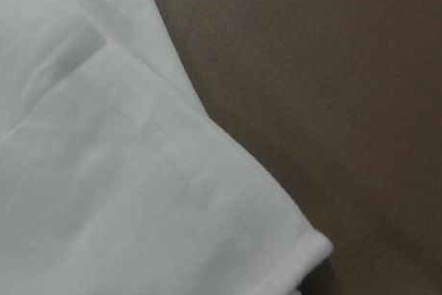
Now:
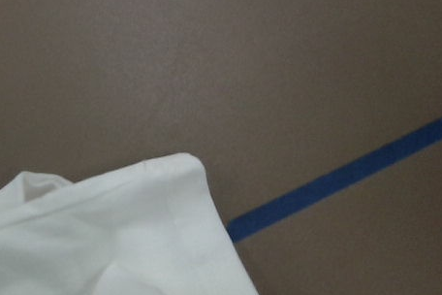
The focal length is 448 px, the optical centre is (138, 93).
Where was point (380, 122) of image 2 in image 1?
out of view
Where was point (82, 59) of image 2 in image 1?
out of view
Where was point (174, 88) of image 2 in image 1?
out of view
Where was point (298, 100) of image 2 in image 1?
out of view
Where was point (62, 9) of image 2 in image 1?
out of view
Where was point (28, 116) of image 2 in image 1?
out of view
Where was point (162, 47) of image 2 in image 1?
out of view
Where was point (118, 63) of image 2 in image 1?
out of view
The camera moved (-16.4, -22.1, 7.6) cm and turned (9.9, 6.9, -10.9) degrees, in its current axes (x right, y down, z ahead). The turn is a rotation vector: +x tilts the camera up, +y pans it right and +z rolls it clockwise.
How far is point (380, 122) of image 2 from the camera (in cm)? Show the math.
In image 1: out of view, so can't triangulate
Estimated depth ≈ 23.9 cm
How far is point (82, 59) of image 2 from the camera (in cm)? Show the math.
In image 1: out of view, so can't triangulate
Estimated depth ≈ 26.5 cm
